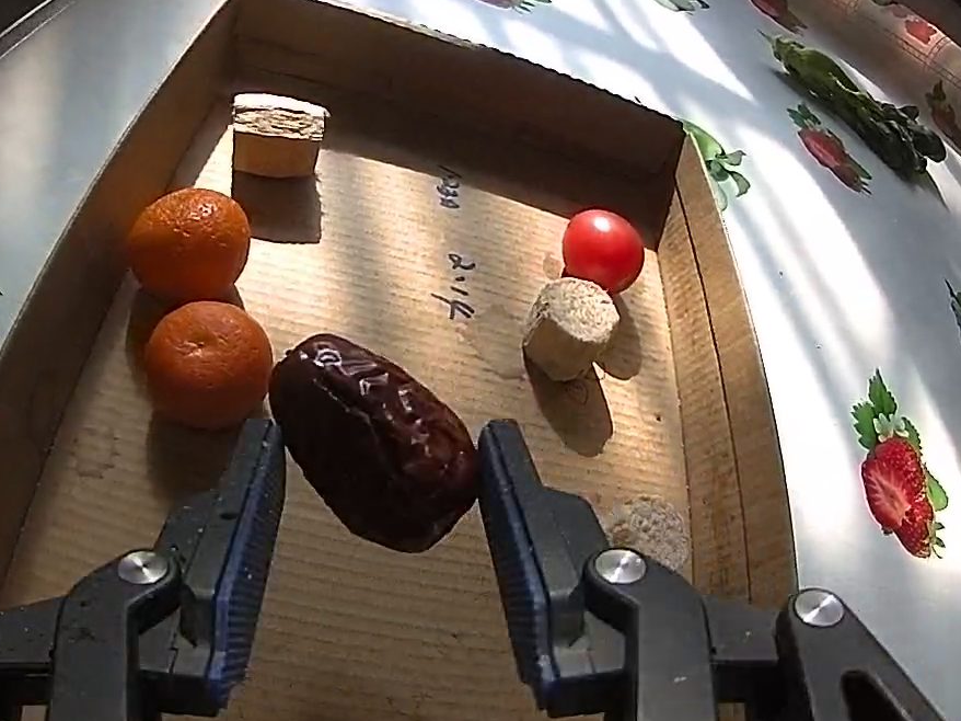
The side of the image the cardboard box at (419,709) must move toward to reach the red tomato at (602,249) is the right.
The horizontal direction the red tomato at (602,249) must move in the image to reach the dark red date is left.
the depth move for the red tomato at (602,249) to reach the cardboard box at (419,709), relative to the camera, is closer
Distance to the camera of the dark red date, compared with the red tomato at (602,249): closer.
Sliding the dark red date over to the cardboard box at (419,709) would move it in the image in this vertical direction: down.
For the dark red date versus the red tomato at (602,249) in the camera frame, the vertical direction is down.
